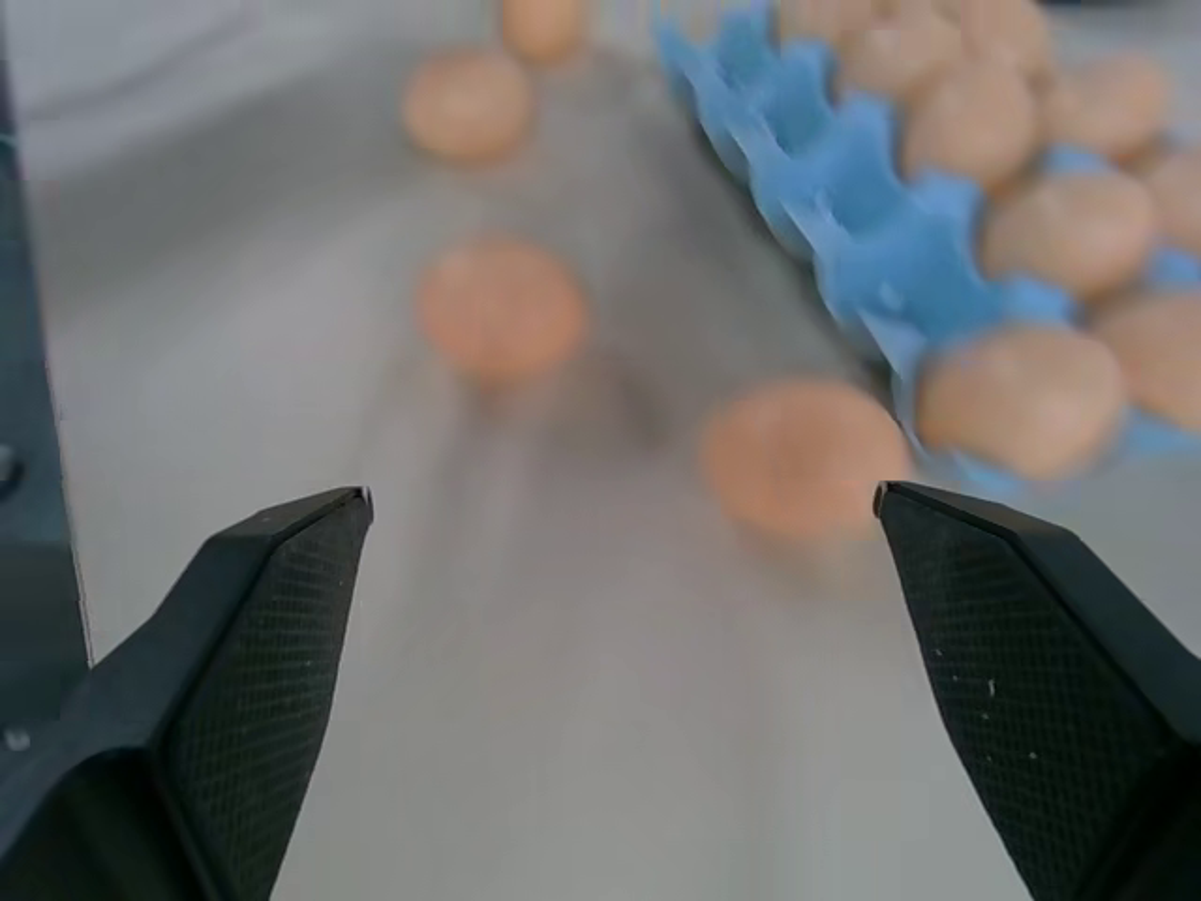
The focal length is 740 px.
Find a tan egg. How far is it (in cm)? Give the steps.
Position in the image: (501, 310)
Endpoints: (427, 335), (578, 284)
Apparent size = sqrt((578 - 427)**2 + (335 - 284)**2) = 159 px
Actual size ~ 4.7 cm
Depth = focal length * actual size / apparent size = 740 * 4.7 / 159 = 21.9 cm
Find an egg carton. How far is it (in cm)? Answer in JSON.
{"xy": [886, 239], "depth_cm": 23.6}
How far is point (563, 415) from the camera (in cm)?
22.3
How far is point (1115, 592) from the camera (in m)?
0.066
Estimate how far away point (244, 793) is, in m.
0.064
